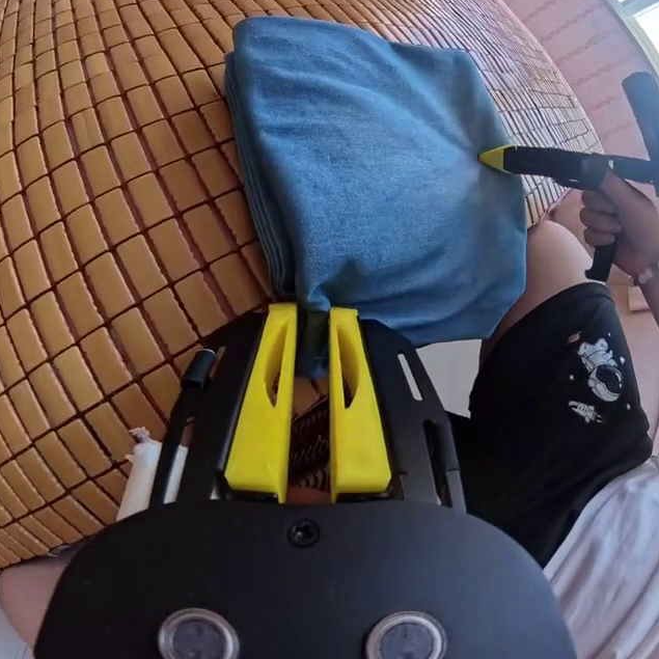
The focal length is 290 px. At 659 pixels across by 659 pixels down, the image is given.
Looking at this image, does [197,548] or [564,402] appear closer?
[197,548]

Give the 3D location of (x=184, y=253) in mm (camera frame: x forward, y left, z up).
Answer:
(183, 101, 52)

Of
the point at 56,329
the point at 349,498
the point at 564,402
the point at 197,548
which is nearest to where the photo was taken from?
the point at 197,548

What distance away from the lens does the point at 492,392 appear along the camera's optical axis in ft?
1.049

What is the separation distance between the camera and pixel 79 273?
0.503 ft

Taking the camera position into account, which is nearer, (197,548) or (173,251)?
(197,548)

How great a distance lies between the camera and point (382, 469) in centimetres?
6.6

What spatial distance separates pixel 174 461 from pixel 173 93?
0.894ft

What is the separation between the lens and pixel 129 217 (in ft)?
0.547

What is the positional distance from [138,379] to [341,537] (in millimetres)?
182

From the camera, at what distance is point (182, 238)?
18.2cm

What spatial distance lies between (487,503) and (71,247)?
0.419m

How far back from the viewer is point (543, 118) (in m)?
0.409

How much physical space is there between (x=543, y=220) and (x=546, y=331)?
211 millimetres

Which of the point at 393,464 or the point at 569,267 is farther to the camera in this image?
the point at 569,267

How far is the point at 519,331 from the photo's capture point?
1.062 ft

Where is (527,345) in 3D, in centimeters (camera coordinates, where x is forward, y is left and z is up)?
(30.6, -23.7, -2.3)

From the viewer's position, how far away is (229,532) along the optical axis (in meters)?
0.047

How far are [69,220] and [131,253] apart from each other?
0.195ft

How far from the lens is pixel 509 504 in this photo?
222 millimetres

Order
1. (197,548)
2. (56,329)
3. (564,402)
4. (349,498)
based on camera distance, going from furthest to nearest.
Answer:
(564,402), (56,329), (349,498), (197,548)

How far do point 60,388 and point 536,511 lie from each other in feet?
1.308

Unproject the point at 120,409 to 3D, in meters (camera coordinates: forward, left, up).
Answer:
(0.167, 0.142, -0.058)
